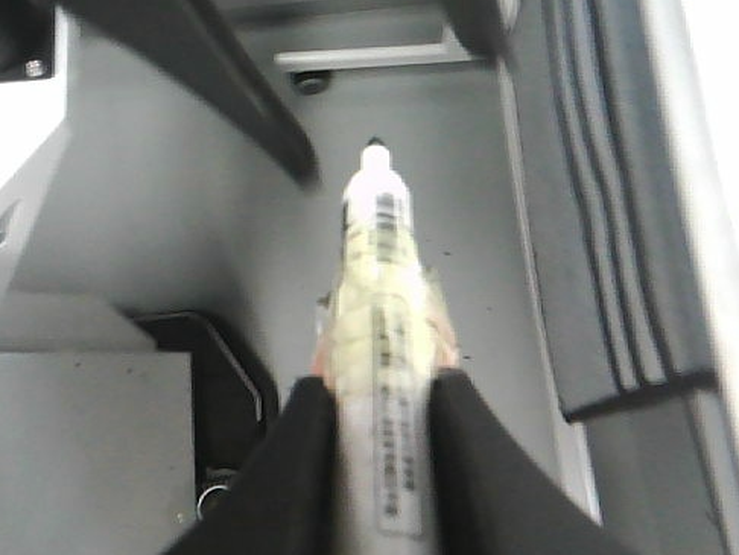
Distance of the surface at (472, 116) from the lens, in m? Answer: ~1.217 meters.
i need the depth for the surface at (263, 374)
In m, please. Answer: ~1.123 meters.
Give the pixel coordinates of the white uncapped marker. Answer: (379, 266)
